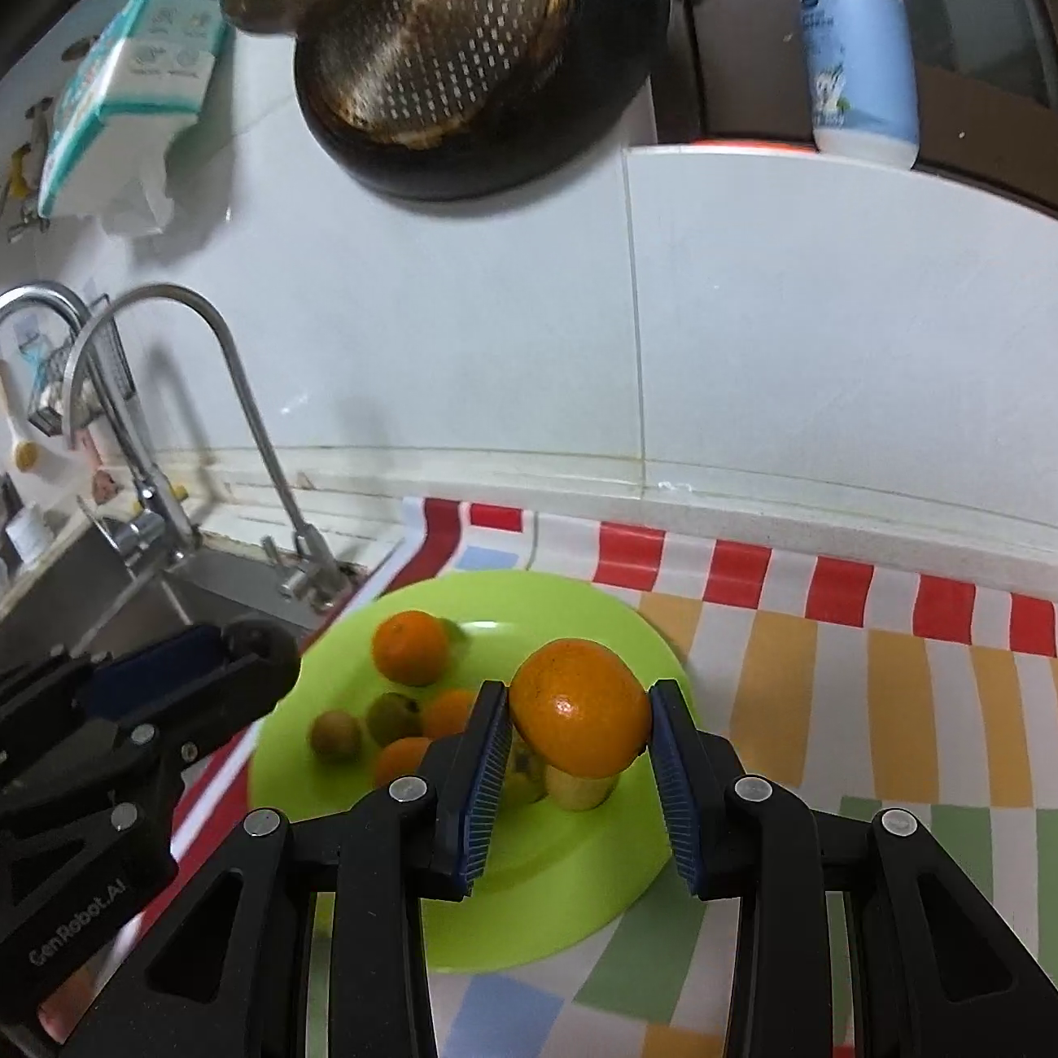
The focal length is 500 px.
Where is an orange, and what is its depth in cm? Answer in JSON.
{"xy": [582, 710], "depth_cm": 10.0}
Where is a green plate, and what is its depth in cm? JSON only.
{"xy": [560, 876], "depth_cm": 16.5}
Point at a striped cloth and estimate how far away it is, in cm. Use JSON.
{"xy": [921, 710], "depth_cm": 20.8}
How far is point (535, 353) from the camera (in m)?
0.28
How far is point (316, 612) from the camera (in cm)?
33.9
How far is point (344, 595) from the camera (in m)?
0.35
